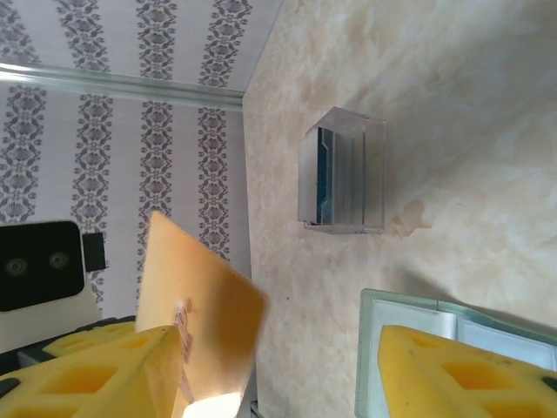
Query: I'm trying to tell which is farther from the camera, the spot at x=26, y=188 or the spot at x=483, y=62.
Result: spot at x=26, y=188
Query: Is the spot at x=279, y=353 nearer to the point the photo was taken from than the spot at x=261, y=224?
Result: yes
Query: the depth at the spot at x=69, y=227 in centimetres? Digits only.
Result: 18
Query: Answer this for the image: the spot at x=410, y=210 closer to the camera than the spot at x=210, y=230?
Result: yes
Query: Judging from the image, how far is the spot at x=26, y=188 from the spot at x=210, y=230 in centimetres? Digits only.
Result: 39
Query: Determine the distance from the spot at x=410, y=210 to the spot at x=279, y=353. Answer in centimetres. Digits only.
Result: 39
